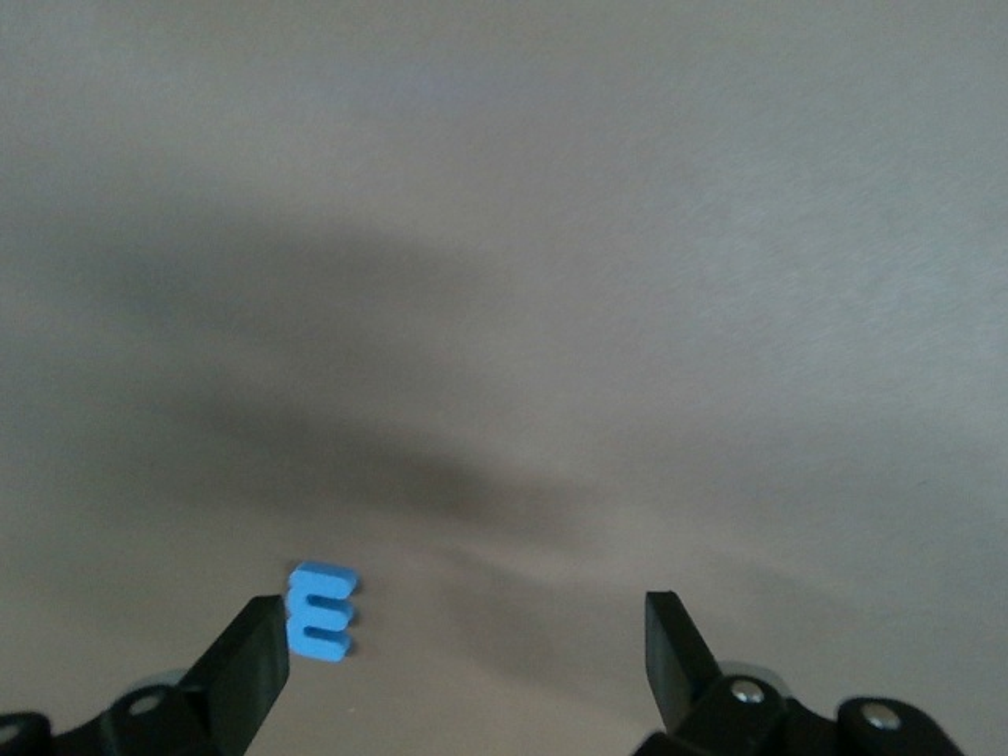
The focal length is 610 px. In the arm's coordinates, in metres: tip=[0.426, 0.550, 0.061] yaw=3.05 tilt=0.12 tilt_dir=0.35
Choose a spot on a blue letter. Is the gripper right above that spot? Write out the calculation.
Blue letter: at (317, 610)
Going straight down, the gripper lands at: (495, 512)
Gap right in the picture ≈ -0.068 m
Gap up in the picture ≈ -0.037 m
Picture right, in the arm's axes = (cos(yaw), sin(yaw)) = (cos(3.05), sin(3.05)) = (-0.996, 0.091)
Picture up, in the arm's axes = (-sin(yaw), cos(yaw)) = (-0.091, -0.996)
Move = gap right × picture right + gap up × picture up = -0.068 × (-0.996, 0.091) + (-0.037) × (-0.091, -0.996) = (0.071, 0.031) m
New position = tip + move = (0.426, 0.550) + (0.071, 0.031) = (0.497, 0.581) m
Length of the move = √(0.071² + 0.031²) = 0.077 m
Lined up (within 0.02 m)? 0.077 ≥ 0.02, so no
